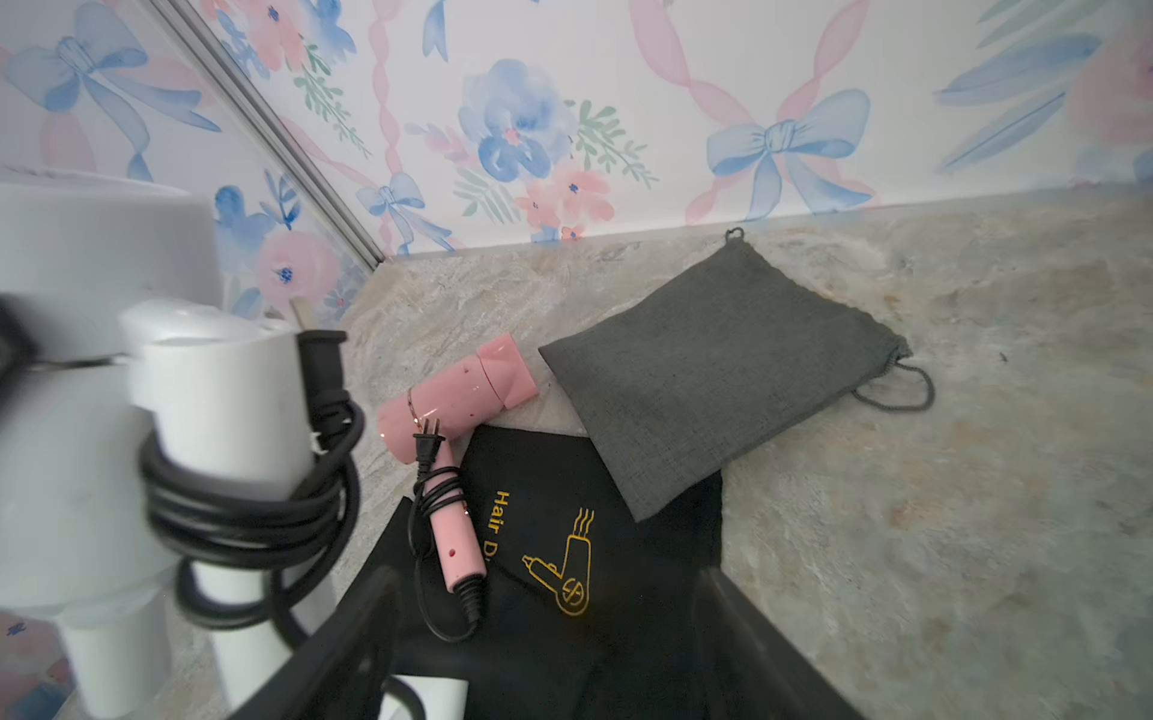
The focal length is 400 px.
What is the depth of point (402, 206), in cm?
71.0
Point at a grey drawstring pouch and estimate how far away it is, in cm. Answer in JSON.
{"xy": [734, 353], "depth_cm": 38.8}
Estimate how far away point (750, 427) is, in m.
0.329
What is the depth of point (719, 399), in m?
0.359
